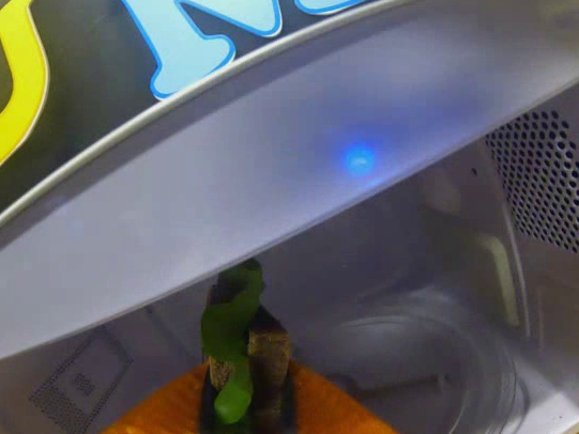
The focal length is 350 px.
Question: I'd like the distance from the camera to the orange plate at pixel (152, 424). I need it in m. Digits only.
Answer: 0.080

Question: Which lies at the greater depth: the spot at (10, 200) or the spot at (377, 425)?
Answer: spot at (10, 200)

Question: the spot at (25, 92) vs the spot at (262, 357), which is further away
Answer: spot at (25, 92)

